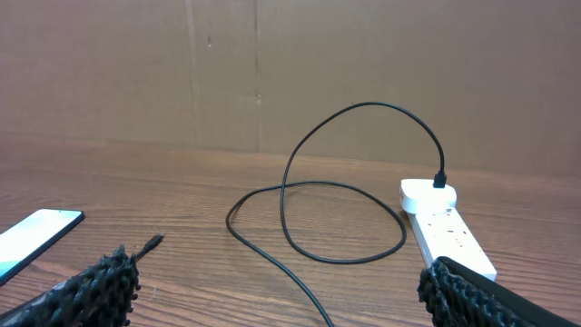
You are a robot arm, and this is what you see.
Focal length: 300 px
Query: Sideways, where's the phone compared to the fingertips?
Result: I'd say 0.336 m left.
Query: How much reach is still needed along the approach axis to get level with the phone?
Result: Still 0.231 m.
